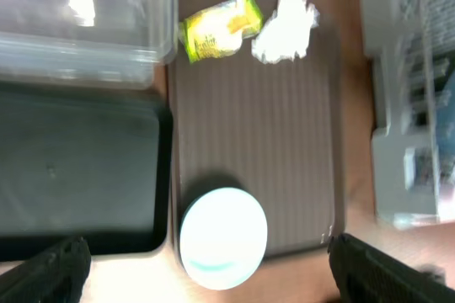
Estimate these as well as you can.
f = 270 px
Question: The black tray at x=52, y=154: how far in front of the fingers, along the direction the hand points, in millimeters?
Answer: 216 millimeters

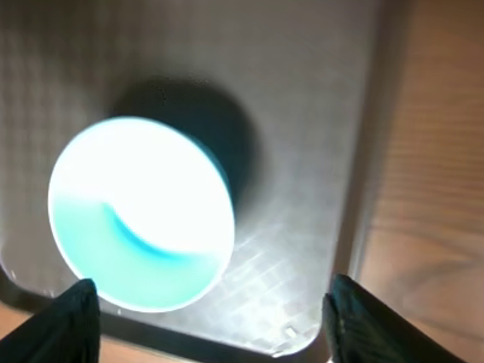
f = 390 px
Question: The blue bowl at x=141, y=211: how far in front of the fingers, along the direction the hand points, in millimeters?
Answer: 172 millimeters

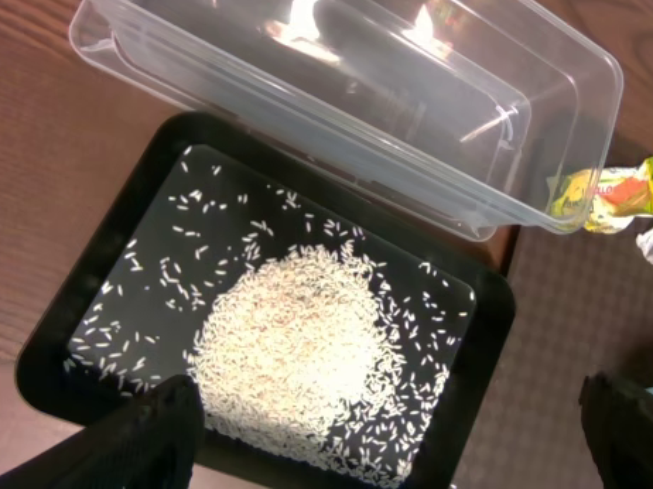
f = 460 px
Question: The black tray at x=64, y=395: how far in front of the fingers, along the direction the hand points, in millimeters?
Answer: 126 millimeters

